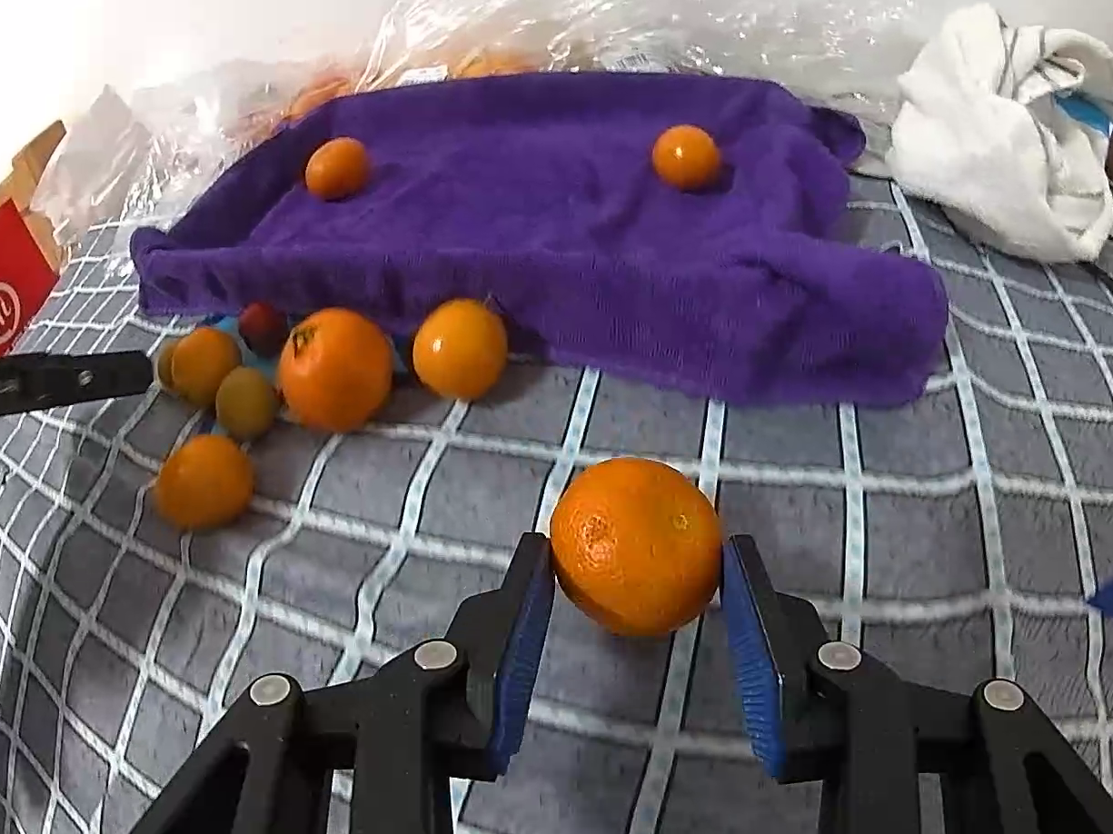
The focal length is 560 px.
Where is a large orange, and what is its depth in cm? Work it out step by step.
Location: (633, 533)
Edge pixels: (551, 546), (720, 546)
Span in the image = 720 - 551 = 169 px
Physical span: about 3.4 cm
Distance = focal length * physical span / span in the image = 560 * 3.4 / 169 = 11.3 cm
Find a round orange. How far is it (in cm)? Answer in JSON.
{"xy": [335, 365], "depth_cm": 16.0}
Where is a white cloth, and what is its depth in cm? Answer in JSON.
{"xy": [987, 143], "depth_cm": 19.9}
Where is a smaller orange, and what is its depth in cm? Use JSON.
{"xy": [683, 155], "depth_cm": 24.4}
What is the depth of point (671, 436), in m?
0.172
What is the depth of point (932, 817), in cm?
9.1
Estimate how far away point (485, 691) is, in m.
0.070
